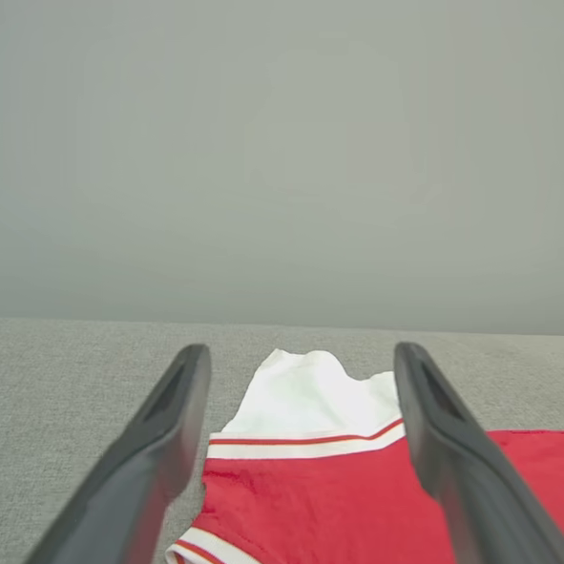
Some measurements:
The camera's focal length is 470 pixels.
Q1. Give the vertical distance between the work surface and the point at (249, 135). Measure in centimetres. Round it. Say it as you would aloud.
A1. fifteen centimetres

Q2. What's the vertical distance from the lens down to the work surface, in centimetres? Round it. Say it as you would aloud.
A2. twenty-two centimetres

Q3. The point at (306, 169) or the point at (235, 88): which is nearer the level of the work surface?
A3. the point at (306, 169)

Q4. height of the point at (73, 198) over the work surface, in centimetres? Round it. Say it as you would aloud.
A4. five centimetres

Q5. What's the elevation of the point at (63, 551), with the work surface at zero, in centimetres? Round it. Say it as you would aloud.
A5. seventeen centimetres

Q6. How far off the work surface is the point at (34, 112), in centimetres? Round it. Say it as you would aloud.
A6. fifteen centimetres

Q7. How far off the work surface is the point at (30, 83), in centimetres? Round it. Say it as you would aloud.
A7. eighteen centimetres

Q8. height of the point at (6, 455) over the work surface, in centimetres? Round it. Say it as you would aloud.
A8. zero centimetres

